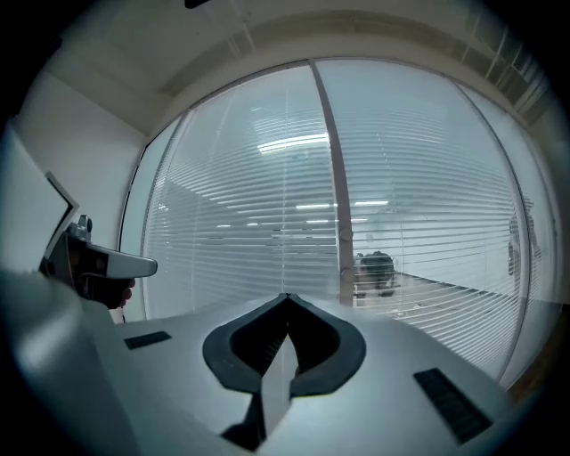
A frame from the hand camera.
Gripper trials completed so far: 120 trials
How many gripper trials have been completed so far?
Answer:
120 trials.
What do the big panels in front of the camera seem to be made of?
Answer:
They appear to be made of glass.
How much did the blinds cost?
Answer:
The photo can't show what the blinds cost, so I can't tell.
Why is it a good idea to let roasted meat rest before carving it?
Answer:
Resting helps the meat hold on to its juices when it is cut.
Is it the case that the spot at (x=168, y=268) lies farther from the camera than the post at (x=338, y=214)?
Answer:
yes
The spot at (x=162, y=223) vs the spot at (x=254, y=286): is the first one nearer the camera?
Answer:
no
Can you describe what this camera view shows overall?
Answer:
This is a wide fisheye view of an indoor space, with a pale gripper and its dark jaws in the foreground. Beyond it is a large partition with horizontal blinds, divided by upright frames. Bright strips of light and a dark shape can be seen through or on the partition.
